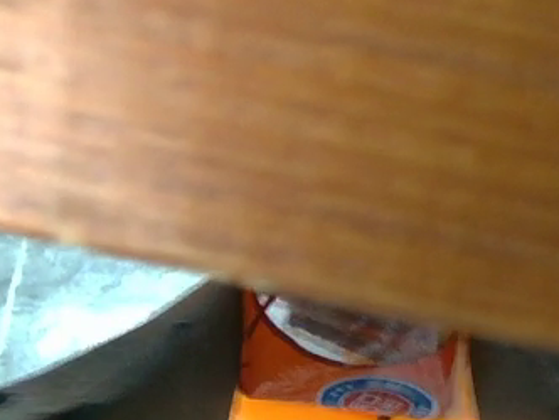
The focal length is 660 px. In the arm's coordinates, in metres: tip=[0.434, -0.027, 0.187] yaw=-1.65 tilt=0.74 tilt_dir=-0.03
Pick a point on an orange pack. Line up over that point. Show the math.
Orange pack: at (308, 353)
Spot straight below the gripper: (352, 284)
Offset right in the image ~ -0.007 m
Offset up in the image ~ -0.011 m
Image right, in the arm's axes = (cos(yaw), sin(yaw)) = (cos(-1.65), sin(-1.65)) = (-0.079, -0.997)
Image up, in the arm's axes = (-sin(yaw), cos(yaw)) = (0.997, -0.079)
Move = offset right * image right + offset up * image up = -0.007 * (-0.079, -0.997) + (-0.011) * (0.997, -0.079) = (-0.010, 0.008) m
Goal = tip + move = (0.434, -0.027) + (-0.010, 0.008) = (0.424, -0.019) m
Length of the move = sqrt((-0.010)**2 + 0.008**2) = 0.013 m
Lined up to begin with (within 0.02 m)? 0.013 < 0.02, so yes
